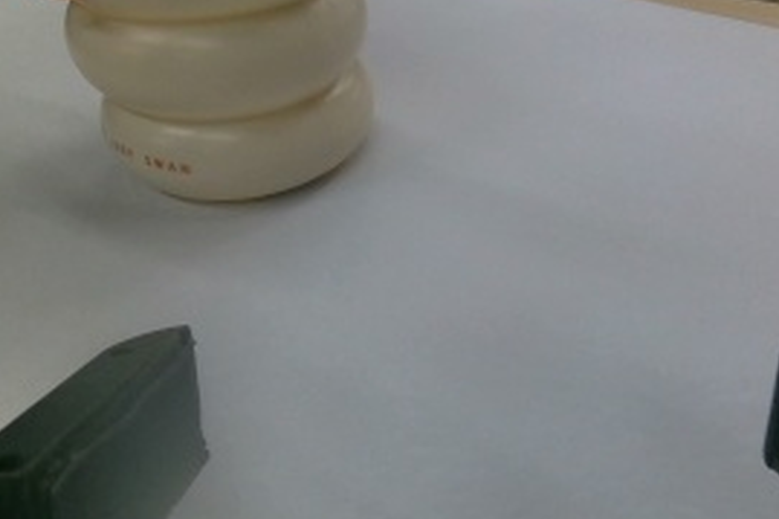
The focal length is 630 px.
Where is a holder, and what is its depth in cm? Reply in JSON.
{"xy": [233, 79], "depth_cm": 19.3}
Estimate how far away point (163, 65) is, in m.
0.19
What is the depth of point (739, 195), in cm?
22.8
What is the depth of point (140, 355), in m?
0.08
